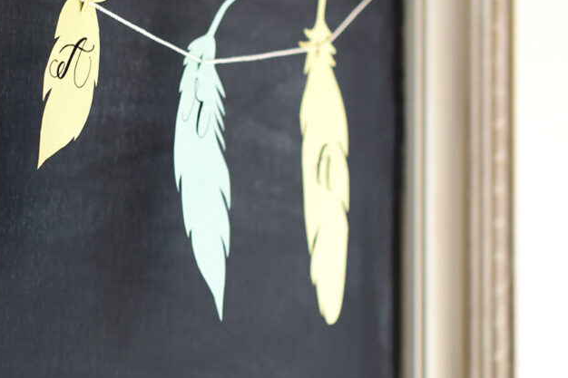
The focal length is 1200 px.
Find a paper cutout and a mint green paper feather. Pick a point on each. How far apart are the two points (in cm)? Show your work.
Paper cutout: pixel (326, 167), depth ≈ 63.0 cm
Mint green paper feather: pixel (204, 161), depth ≈ 56.6 cm
Gap across the image ≈ 6.8 cm
Depth gap = 63.0 - 56.6 = 6.4 cm
Distance = √(gap across the image² + depth gap²) = √(6.8² + 6.4²) = 9.3 cm
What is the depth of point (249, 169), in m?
0.604
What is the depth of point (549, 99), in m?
0.751
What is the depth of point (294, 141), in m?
0.623
